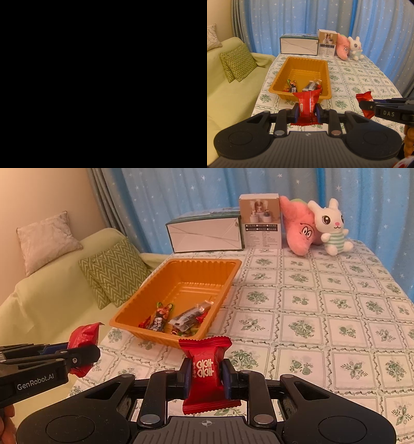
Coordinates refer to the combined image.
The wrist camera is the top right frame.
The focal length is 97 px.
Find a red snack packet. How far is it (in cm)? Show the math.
Position in the image: (308, 99)
Opposite edges: (304, 126), (307, 91)
Apparent size = √((307 - 304)² + (126 - 91)²) = 35 px
Real size ≈ 5.5 cm
Depth = focal length × real size / apparent size = 97 × 5.5 / 35 = 15.2 cm
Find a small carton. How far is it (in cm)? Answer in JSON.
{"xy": [327, 43], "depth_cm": 65.5}
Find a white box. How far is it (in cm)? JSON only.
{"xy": [298, 45], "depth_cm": 64.6}
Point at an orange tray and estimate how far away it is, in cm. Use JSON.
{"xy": [306, 60], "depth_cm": 50.2}
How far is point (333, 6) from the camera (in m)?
0.68
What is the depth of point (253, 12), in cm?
84.6
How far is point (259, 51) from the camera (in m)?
1.20
